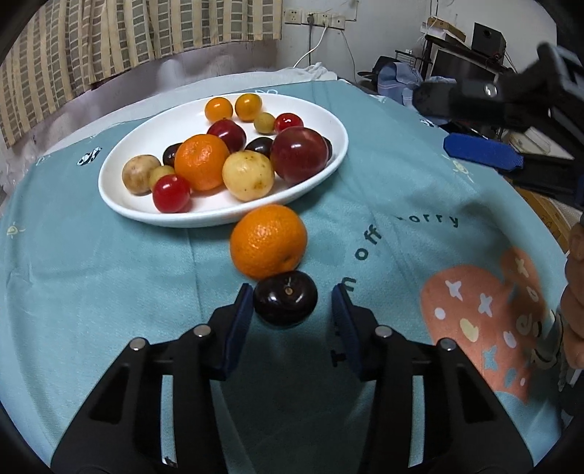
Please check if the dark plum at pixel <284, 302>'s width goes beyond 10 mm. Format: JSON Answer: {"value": true}
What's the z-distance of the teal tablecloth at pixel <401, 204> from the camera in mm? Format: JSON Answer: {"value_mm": 177}
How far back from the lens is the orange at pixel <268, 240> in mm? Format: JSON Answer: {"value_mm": 109}
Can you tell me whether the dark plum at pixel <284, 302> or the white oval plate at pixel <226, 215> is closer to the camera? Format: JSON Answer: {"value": "dark plum"}
